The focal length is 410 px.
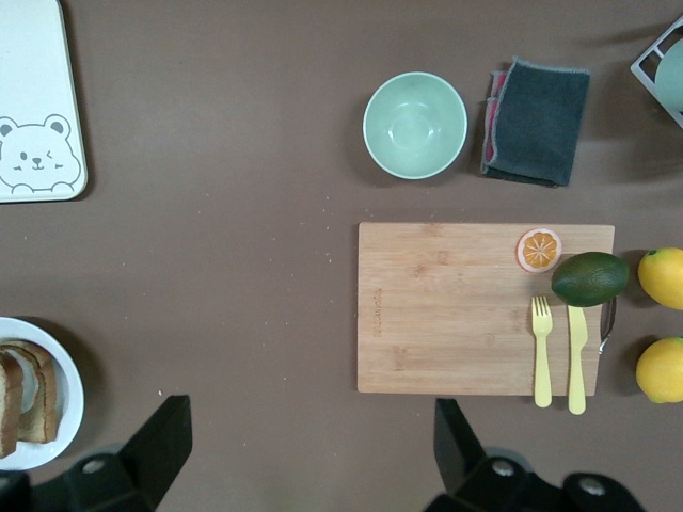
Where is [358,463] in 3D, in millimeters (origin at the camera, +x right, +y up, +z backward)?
(21, -306, -611)

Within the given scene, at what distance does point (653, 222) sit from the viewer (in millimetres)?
532

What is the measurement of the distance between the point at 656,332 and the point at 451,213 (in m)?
0.33

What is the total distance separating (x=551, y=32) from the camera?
0.50m

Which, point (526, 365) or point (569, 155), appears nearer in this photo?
point (569, 155)

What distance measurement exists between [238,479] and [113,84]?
1.934ft

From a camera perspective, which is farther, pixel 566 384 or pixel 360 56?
pixel 566 384

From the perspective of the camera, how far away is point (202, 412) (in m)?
0.61

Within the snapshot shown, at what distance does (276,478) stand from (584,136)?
0.64 meters

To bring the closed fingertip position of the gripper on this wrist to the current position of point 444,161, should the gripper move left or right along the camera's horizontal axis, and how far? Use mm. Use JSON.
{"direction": "right", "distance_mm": 128}

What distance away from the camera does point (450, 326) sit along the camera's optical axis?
0.56 metres

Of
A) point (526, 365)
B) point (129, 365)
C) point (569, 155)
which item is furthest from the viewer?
point (129, 365)

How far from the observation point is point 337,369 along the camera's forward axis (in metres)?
0.59

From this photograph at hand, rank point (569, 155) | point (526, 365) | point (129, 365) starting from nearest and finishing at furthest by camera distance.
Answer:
point (569, 155)
point (526, 365)
point (129, 365)

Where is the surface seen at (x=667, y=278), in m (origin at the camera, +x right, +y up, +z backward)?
(0.395, -0.026, -0.499)

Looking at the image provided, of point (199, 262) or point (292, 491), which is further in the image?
point (292, 491)

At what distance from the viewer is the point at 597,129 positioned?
0.52 m

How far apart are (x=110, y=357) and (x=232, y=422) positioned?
20.2 cm

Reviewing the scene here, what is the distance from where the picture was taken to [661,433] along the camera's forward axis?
58.1cm

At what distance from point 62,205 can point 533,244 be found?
0.64 metres

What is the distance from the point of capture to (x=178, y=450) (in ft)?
0.46

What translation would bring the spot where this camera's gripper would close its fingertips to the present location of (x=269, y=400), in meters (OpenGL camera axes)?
(-0.098, -0.149, -0.437)

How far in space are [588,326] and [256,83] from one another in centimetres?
54.1

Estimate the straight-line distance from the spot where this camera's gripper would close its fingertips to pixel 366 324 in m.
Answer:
0.40

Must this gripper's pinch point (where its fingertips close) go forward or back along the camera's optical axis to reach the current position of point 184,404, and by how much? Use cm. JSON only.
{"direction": "back", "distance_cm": 1.9}

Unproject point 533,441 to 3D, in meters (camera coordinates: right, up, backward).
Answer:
(0.273, -0.265, -0.592)

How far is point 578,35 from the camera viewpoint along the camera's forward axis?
0.50 m
